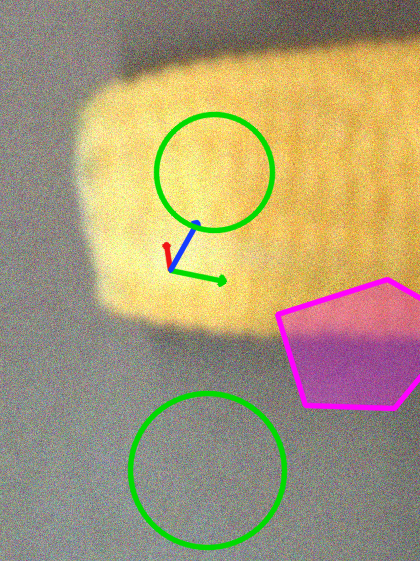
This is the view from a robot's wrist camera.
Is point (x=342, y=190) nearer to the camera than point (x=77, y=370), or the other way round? point (x=342, y=190)
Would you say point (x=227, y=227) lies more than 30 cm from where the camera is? no
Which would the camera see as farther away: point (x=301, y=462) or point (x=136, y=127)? point (x=301, y=462)
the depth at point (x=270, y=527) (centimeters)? 16.4 cm
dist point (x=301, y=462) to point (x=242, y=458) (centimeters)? 1.1 cm
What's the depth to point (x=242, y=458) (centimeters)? 16.2 cm
